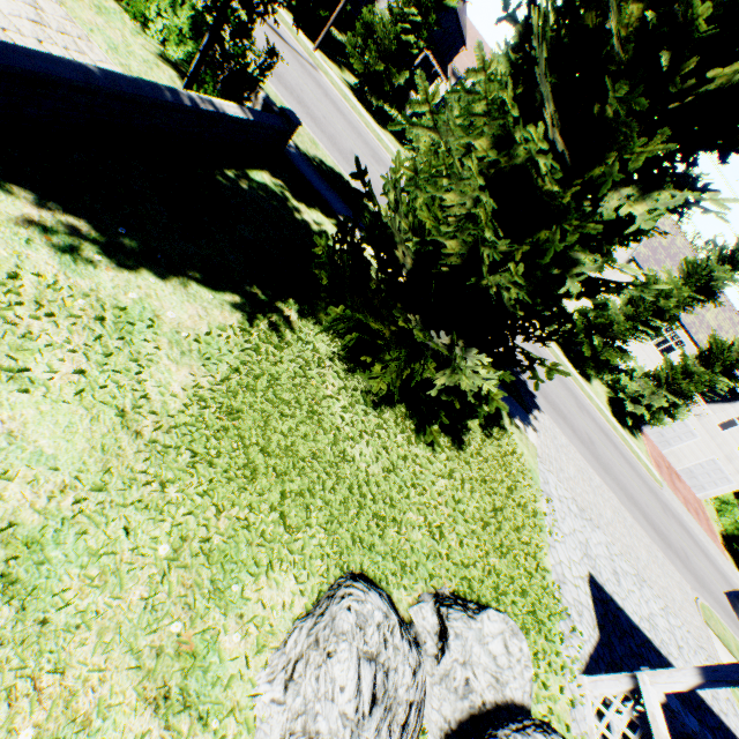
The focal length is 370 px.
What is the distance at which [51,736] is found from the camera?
2.21 m

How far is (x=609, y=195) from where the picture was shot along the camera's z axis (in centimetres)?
431

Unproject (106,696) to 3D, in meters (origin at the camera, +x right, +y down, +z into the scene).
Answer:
(-1.69, 2.10, 2.38)

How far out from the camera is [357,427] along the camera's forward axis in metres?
5.71

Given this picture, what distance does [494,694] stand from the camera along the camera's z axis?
4113 mm

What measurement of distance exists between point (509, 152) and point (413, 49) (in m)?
22.1

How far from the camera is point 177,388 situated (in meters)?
3.99

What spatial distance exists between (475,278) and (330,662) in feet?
13.7

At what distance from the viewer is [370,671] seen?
3180 millimetres

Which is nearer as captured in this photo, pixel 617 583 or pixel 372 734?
pixel 372 734

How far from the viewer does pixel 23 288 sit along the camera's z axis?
3449mm

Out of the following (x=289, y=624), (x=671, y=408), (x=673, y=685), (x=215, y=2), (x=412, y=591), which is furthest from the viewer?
(x=671, y=408)

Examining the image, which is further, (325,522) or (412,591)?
(412,591)

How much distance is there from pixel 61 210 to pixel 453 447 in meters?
7.07

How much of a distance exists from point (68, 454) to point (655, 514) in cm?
2338

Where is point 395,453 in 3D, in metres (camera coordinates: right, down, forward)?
(0.42, 1.36, 6.01)

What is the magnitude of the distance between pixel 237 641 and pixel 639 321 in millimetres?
28016

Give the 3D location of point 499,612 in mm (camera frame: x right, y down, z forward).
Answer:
(1682, 3148, 4785)

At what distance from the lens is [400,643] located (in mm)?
3445

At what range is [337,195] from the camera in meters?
10.6

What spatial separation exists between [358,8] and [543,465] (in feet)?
110

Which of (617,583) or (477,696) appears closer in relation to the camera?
(477,696)

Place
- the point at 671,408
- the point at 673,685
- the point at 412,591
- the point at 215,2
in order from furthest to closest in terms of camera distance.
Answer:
the point at 671,408, the point at 215,2, the point at 673,685, the point at 412,591
